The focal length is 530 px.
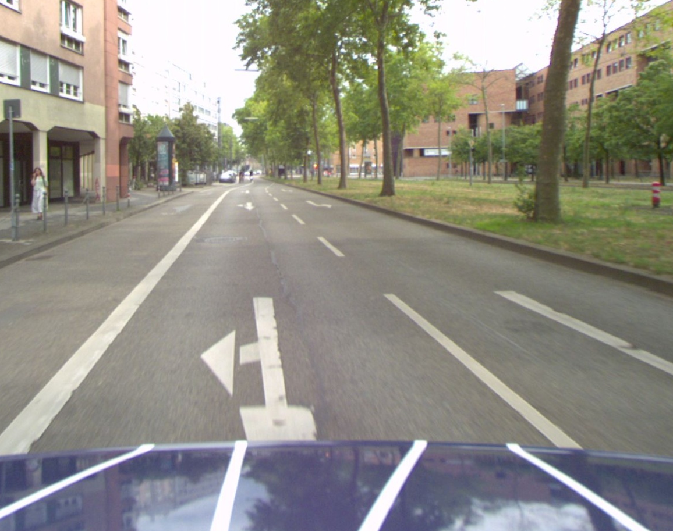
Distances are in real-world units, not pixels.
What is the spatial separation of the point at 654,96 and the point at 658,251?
38.8 m

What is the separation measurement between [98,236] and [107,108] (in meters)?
12.4

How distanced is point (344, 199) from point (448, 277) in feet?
56.6

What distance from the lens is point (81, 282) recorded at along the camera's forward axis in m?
7.98

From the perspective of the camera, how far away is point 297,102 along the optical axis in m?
44.4

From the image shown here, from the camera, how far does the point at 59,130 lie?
2026 cm

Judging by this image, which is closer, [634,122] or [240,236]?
[240,236]

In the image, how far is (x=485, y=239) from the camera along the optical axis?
1147 cm

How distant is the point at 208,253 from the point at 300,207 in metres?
11.8

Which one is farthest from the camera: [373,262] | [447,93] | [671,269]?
[447,93]

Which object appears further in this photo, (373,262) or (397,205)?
(397,205)

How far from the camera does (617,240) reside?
10.7 m

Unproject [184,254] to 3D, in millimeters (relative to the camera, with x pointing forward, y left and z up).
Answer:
(10659, 3180, 219)

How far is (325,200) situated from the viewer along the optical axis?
26.5m

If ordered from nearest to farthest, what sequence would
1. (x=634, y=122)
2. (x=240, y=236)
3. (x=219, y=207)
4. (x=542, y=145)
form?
(x=542, y=145) → (x=240, y=236) → (x=219, y=207) → (x=634, y=122)

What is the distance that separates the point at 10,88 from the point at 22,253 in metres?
9.55

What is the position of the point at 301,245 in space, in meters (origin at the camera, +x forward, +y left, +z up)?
(11.68, 0.84, 0.45)

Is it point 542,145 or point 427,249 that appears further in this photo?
point 542,145

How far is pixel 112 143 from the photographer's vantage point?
78.5ft

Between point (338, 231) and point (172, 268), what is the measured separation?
5.94m

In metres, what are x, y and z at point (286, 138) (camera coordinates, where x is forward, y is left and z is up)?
(53.37, 5.34, 13.13)

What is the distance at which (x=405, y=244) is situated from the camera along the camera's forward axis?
11928mm

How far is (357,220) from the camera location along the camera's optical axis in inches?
664
